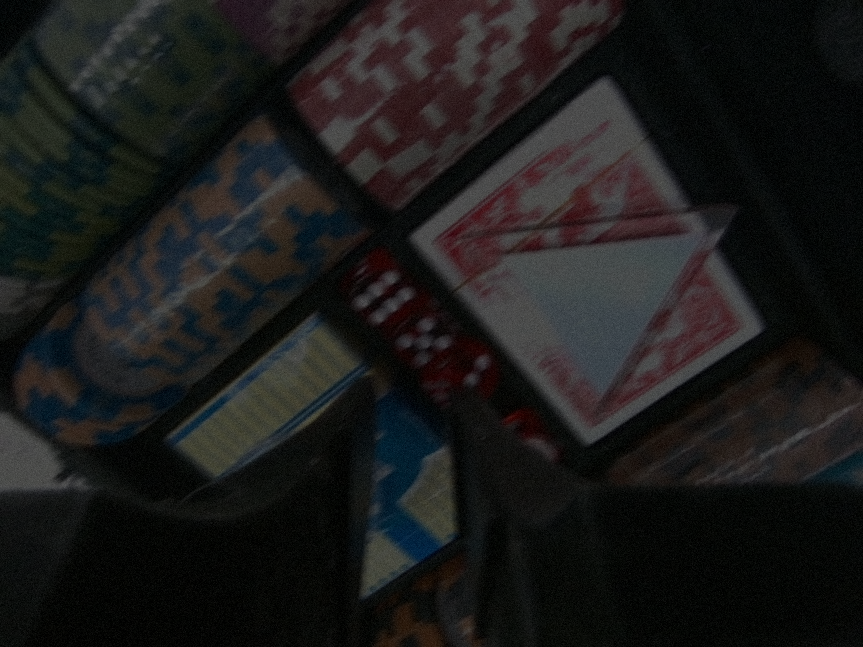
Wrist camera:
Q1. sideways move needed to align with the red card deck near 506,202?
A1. 2.5 centimetres to the right, roughly.

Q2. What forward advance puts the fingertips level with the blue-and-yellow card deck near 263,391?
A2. The blue-and-yellow card deck near 263,391 is 0.6 centimetres ahead.

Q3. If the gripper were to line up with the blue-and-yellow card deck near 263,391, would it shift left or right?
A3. Left.

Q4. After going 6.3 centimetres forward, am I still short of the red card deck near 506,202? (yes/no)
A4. No.

